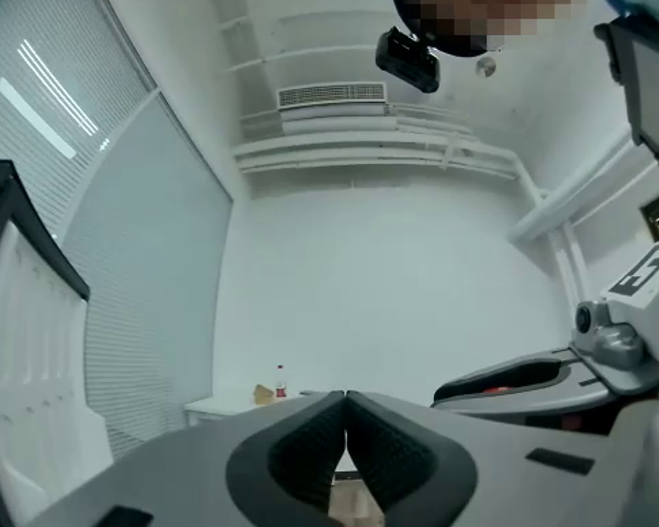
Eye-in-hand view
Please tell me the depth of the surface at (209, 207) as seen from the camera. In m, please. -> Around 1.448 meters.
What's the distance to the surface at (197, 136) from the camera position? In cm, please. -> Somewhere near 122.2 centimeters.
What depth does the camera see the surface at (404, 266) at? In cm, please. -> It's roughly 164.4 centimeters from the lens.
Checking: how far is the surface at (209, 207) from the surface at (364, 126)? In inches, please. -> The distance is about 53.9 inches.
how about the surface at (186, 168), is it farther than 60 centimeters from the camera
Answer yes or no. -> yes
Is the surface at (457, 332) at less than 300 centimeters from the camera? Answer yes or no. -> yes
